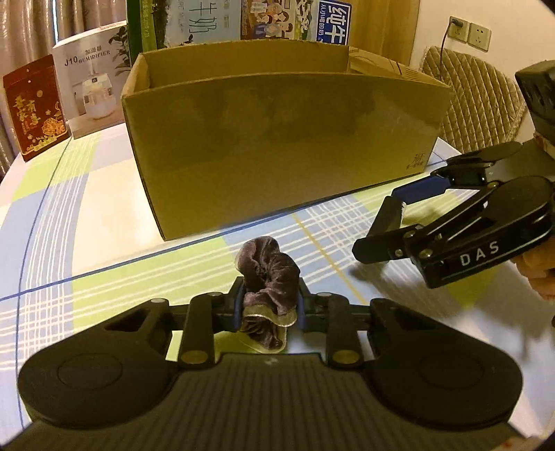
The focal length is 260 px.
Looking through the camera, the open brown cardboard box @ (285, 138) is about 7.3in away.
In this image, the depth of the spot at (107, 102) is roughly 13.6in.
From the camera's viewpoint, the farther of the spot at (359, 301) and the spot at (306, 51) is the spot at (306, 51).
A string stretched from the checked tablecloth @ (86, 243) to the open brown cardboard box @ (285, 138) would measure 8.1in.
The checked tablecloth @ (86, 243) and the spot at (182, 47) differ in depth, and the closer of them is the checked tablecloth @ (86, 243).
distance from the spot at (465, 138) to the spot at (182, 47) is roughly 33.6in
